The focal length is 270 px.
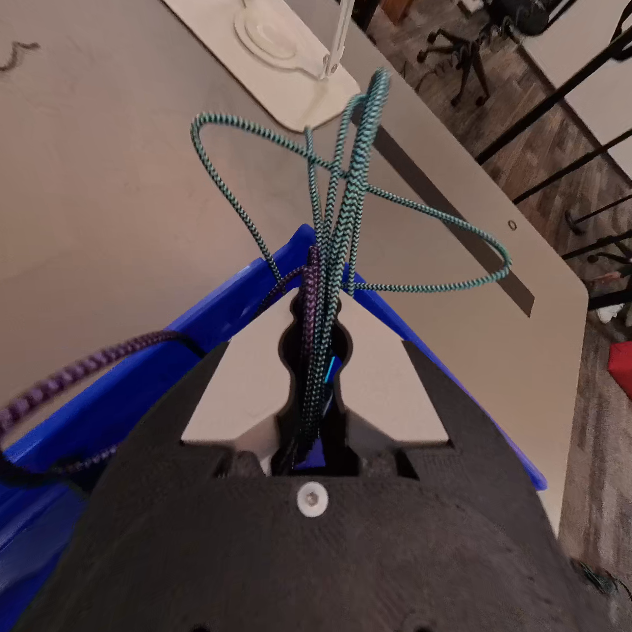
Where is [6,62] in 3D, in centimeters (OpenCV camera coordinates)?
(-23.6, -19.3, 20.2)

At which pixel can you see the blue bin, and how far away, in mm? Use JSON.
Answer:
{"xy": [119, 376], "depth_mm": 115}

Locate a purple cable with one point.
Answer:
[312, 290]

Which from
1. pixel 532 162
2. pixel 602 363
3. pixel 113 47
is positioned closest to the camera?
pixel 113 47

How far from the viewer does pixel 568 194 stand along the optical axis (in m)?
2.448

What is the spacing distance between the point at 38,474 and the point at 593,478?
2273mm

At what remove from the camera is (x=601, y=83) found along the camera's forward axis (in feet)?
9.135

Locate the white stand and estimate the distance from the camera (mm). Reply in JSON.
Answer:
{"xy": [273, 51], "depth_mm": 313}

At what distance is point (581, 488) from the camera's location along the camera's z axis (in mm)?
1393

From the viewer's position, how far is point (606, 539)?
136.8cm

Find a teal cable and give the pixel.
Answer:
(345,191)

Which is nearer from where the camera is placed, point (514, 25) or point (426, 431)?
point (426, 431)

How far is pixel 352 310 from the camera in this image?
110 mm

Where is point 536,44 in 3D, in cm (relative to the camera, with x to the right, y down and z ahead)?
(237.2, -291.4, 285.0)

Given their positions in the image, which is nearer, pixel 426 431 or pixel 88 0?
pixel 426 431

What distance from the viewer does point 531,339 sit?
37.3cm

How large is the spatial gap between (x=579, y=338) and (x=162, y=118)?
63.2cm

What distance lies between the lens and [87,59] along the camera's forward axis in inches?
9.00

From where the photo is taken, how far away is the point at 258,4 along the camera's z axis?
32.7 centimetres

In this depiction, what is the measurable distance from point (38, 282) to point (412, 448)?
23.7 centimetres

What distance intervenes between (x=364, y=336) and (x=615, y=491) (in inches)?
94.61
